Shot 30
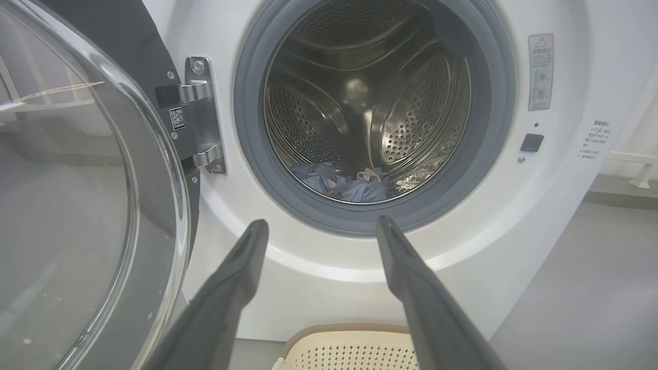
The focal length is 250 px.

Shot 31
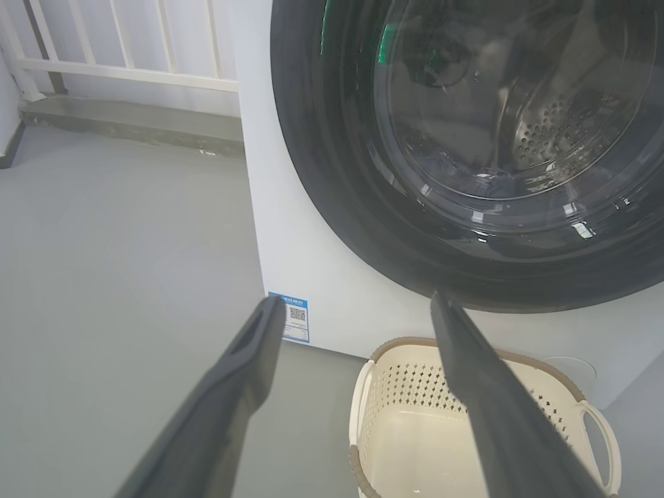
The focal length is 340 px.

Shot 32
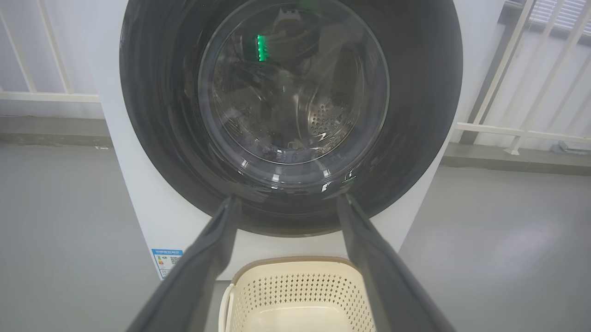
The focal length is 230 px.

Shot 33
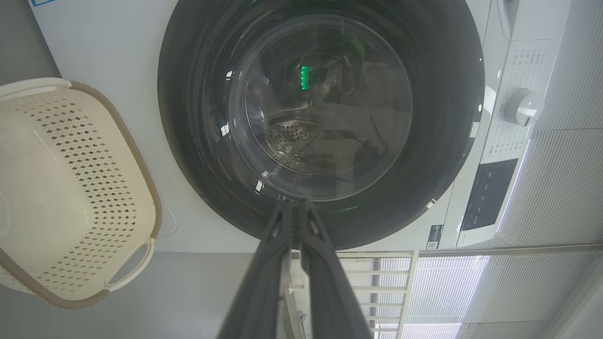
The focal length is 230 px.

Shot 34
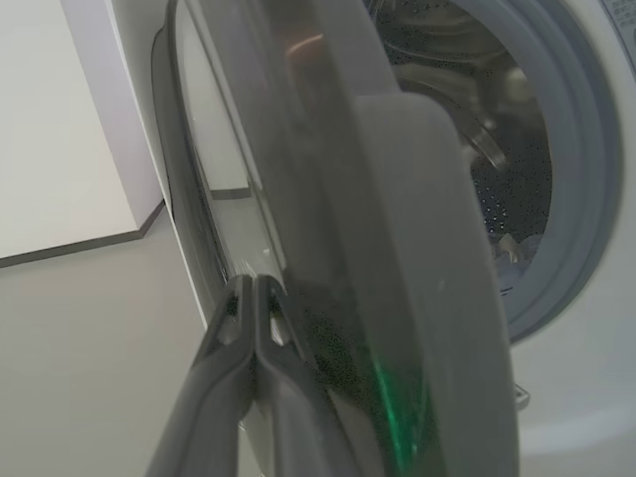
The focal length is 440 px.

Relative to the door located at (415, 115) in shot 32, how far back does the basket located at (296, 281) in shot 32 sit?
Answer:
20.0cm
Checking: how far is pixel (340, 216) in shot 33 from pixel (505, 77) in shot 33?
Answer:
37.7cm
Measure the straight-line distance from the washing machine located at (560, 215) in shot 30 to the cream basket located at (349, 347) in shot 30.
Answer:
41.9cm
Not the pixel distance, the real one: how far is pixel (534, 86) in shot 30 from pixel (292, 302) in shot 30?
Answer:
50.3cm
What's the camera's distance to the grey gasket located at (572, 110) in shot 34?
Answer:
27.0cm
